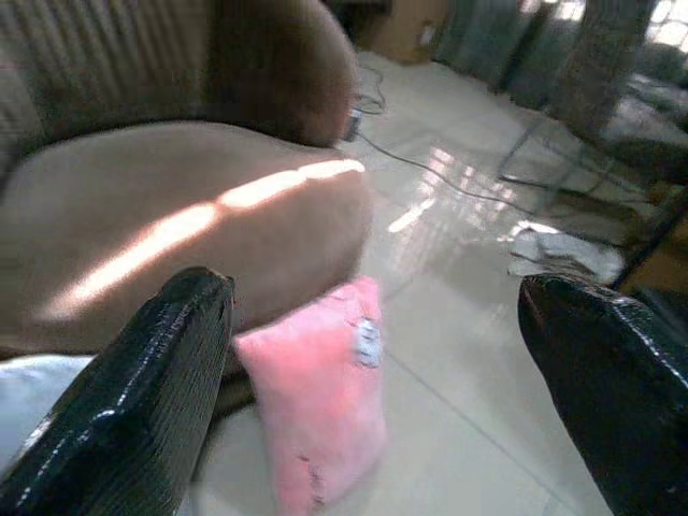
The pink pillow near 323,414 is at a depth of 65.2 cm.
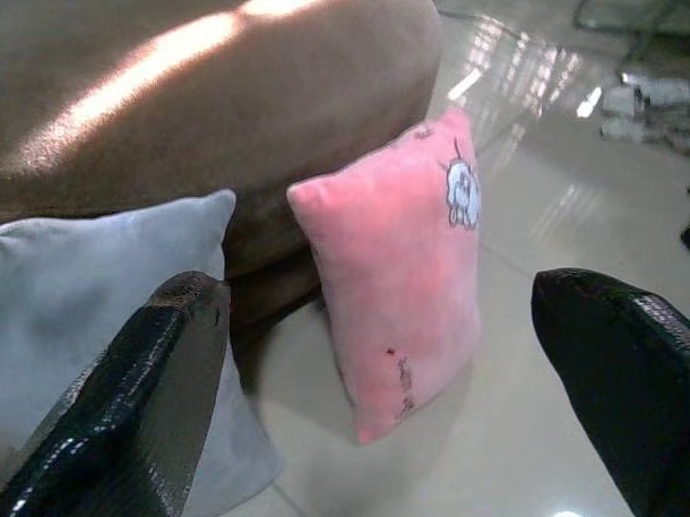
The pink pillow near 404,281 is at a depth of 50.1 cm.
